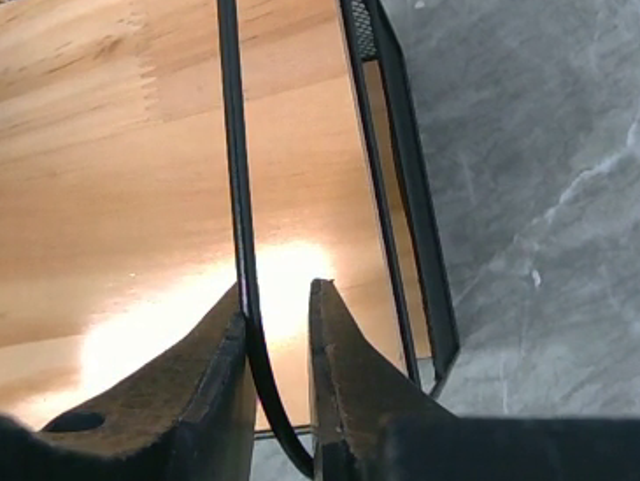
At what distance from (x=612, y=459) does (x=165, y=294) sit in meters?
0.185

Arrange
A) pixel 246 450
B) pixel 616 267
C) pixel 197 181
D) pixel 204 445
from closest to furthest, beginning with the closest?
pixel 204 445 < pixel 246 450 < pixel 197 181 < pixel 616 267

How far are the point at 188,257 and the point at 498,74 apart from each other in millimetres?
212

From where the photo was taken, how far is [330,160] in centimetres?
19.6

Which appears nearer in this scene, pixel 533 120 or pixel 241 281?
pixel 241 281

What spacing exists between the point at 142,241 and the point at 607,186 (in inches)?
9.13

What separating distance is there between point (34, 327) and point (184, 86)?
91 mm

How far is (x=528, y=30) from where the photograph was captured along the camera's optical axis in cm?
34.5

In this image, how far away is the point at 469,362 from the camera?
1.150 ft

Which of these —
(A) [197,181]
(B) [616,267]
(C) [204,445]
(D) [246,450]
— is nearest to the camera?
(C) [204,445]

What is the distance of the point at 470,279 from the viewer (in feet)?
1.150

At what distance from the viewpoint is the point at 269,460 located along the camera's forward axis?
1.235ft

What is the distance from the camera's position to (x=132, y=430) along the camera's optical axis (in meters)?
0.070

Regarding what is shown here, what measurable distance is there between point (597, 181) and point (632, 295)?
0.187ft

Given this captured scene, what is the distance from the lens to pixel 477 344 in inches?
13.76

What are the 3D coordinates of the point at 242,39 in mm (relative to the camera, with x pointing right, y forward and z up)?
(-23, 203, 60)

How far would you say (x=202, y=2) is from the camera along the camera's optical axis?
0.208 m

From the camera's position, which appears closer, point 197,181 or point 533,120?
point 197,181

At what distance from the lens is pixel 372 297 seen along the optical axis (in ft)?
0.629

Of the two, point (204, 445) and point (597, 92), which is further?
point (597, 92)

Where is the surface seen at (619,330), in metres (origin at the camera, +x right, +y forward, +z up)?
(0.144, 0.333, -0.043)

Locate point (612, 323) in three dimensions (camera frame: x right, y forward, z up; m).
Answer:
(0.141, 0.334, -0.040)

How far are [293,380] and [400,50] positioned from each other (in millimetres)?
214
